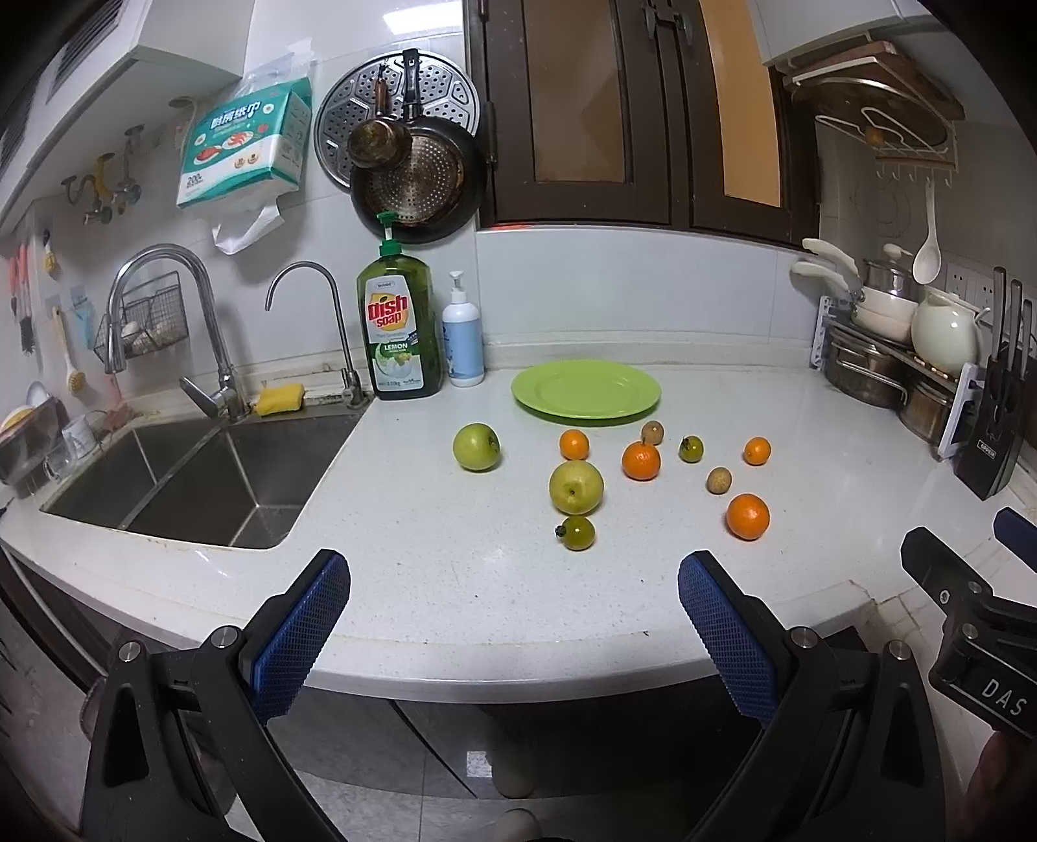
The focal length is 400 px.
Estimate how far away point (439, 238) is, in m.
0.60
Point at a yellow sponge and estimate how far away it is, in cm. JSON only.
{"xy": [286, 399], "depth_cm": 64.3}
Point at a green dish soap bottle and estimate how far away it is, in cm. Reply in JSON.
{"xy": [394, 287], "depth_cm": 52.8}
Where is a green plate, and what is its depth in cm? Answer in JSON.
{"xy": [581, 390], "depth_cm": 60.1}
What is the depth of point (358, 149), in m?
0.44
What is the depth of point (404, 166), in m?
0.50
